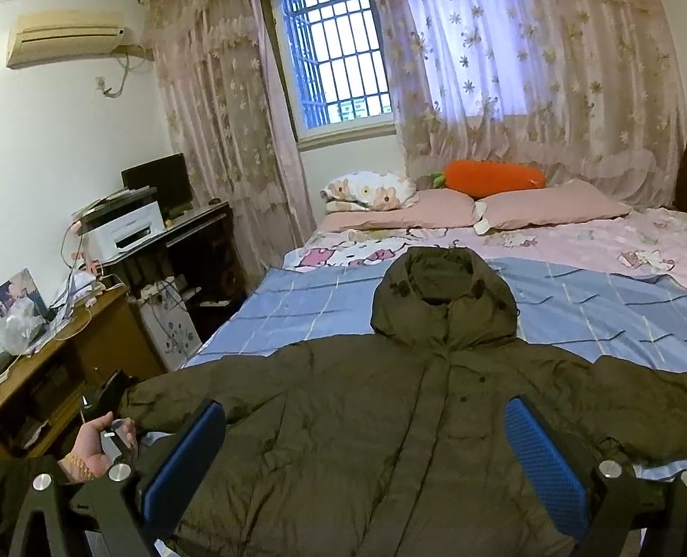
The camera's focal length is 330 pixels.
Is it the case that the wooden desk at (101, 326) is closer to the camera than the surface at (290, 232)? Return a boolean. Write "none" for anything that's not in the picture.
Answer:
True
Would you say the surface at (469, 457) is behind the surface at (261, 41), depth-wise, from the camera's view? Return a boolean.
Answer:
False
Please identify which of the surface at (371, 92) and the surface at (238, 442) is nearest the camera. Answer in a sentence.
Answer:
Comparing the surface at (371, 92) with the surface at (238, 442), the nearer to the camera is the surface at (238, 442).
Identify the one closer to the camera: the surface at (167, 67) or the carrot plush. Answer in a sentence. Write "none" for anything that's not in the picture.
Answer:
Of the surface at (167, 67) and the carrot plush, the camera is closer to the carrot plush.
Point to the printer. Write "none" for anything that's not in the picture.
Answer:
(125, 228)
In the actual world, the olive hooded puffer jacket at (415, 440) is how far from the surface at (346, 115)? Roughly is fine. Answer in a sentence. Write "none" for anything that's not in the picture.
Answer:
Going straight from the olive hooded puffer jacket at (415, 440) to the surface at (346, 115) covers 8 feet.
